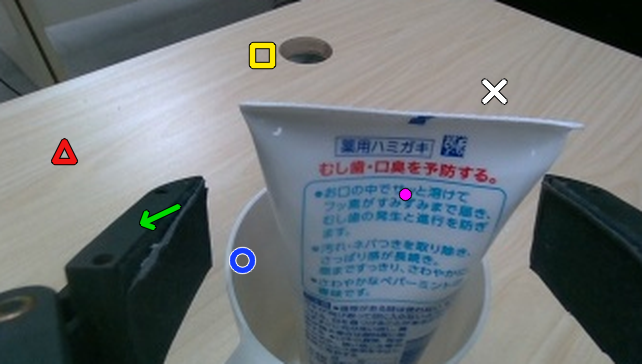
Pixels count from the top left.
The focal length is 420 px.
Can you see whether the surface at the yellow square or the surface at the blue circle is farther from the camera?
the surface at the yellow square
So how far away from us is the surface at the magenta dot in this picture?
8.6 cm
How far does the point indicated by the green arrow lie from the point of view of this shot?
7.5 cm
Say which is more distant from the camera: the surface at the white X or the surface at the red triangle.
the surface at the white X
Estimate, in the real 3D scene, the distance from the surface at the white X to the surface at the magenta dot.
30.4 cm
